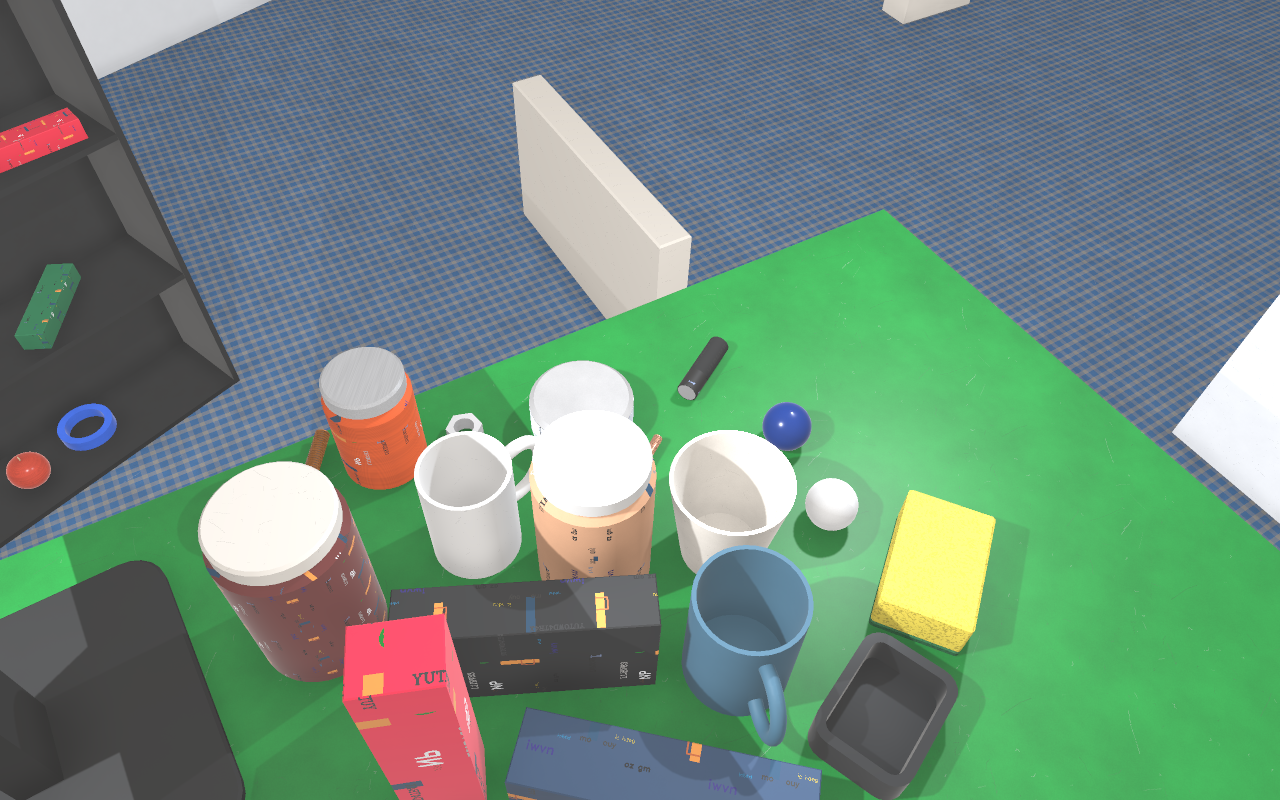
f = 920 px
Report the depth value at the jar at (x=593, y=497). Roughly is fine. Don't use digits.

Five hundred fifty-three millimetres.

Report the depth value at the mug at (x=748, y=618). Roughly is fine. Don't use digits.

Six hundred fifty-six millimetres.

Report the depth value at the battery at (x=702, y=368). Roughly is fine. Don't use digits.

Seven hundred eighty-eight millimetres.

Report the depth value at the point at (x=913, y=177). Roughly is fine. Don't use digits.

Two thousand five hundred fifty millimetres.

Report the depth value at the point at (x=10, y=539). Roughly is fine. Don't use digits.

One thousand seven hundred forty-five millimetres.

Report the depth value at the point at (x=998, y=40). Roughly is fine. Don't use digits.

Three thousand thirty-six millimetres.

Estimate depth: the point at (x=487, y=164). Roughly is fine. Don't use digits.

Two thousand five hundred thirty-three millimetres.

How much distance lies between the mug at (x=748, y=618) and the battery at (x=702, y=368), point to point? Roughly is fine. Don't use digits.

Two hundred twenty-seven millimetres.

